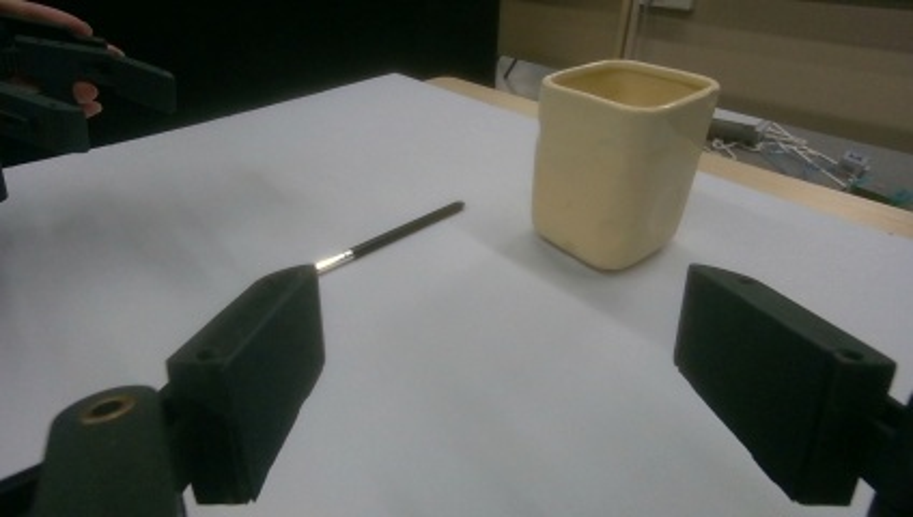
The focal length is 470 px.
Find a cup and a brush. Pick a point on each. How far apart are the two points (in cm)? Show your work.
Cup: at (619, 160), depth ≈ 25.2 cm
Brush: at (392, 235), depth ≈ 33.9 cm
Offset in the image plane ≈ 13.8 cm
Depth offset = 33.9 - 25.2 = 8.7 cm
Total distance = √(offset in the image plane² + depth offset²) = √(13.8² + 8.7²) = 16.3 cm
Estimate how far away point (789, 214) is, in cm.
35.7
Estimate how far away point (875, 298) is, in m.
0.28
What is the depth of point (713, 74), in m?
1.40
